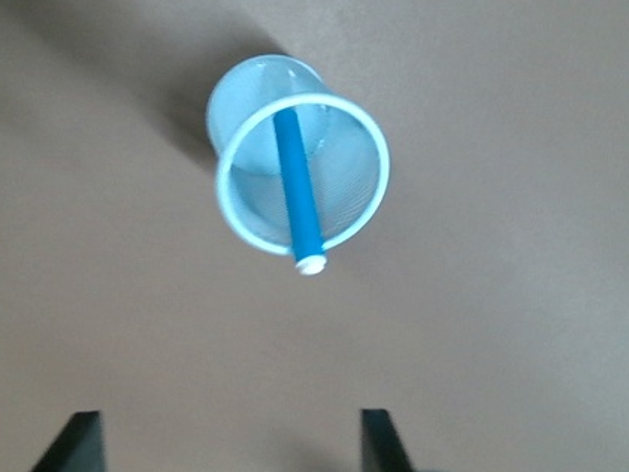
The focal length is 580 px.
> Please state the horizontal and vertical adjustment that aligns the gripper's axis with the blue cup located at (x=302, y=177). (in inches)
About 1.2in to the right and 2.6in up.
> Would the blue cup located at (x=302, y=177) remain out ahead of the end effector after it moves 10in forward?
No
